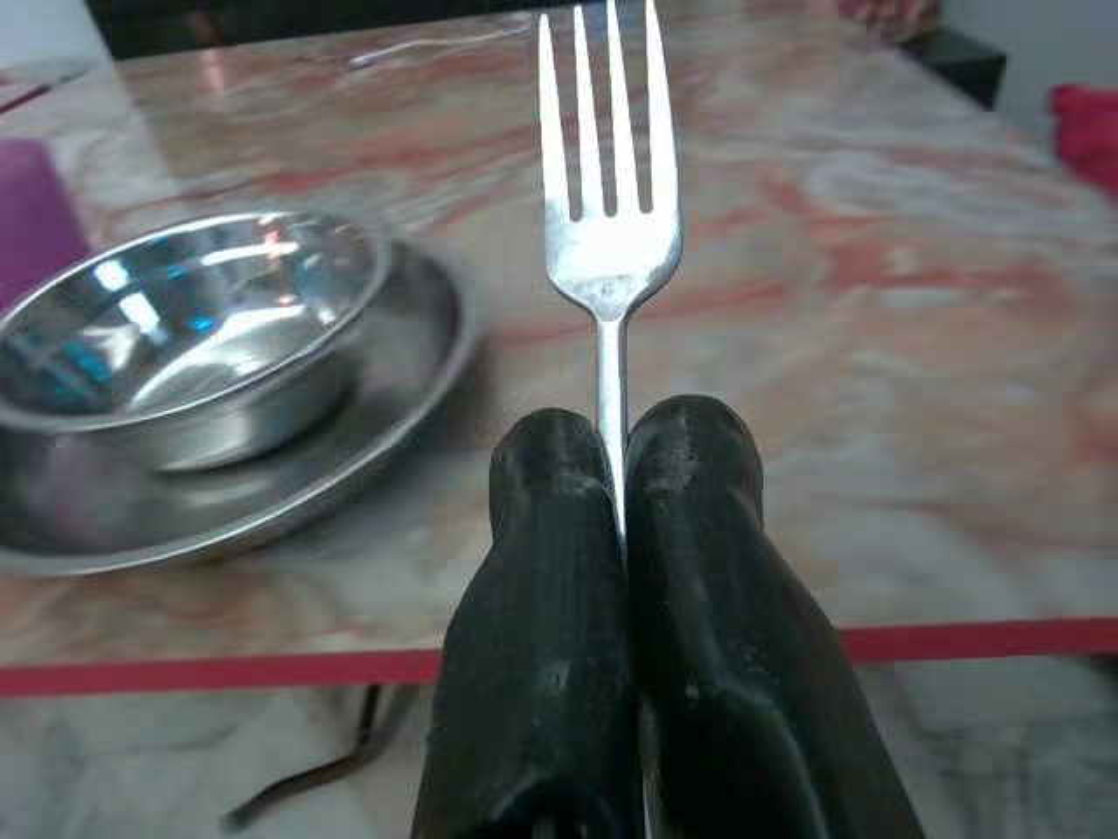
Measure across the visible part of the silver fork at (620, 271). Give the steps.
True size ≈ 2.1 cm
Opposite edges: (549, 276), (675, 268)
Size in the image = √((675 − 549)² + (276 − 268)²) = 126 px
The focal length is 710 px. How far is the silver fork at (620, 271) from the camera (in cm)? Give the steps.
Distance = focal length × true size ÷ size in the image = 710 × 2.1 ÷ 126 = 11.8 cm
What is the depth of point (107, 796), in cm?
91.7
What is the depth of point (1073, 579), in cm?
18.9
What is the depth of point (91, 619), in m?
0.216
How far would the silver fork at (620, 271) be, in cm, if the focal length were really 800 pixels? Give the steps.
Distance = focal length × true size ÷ size in the image = 800 × 2.1 ÷ 126 = 13.3 cm
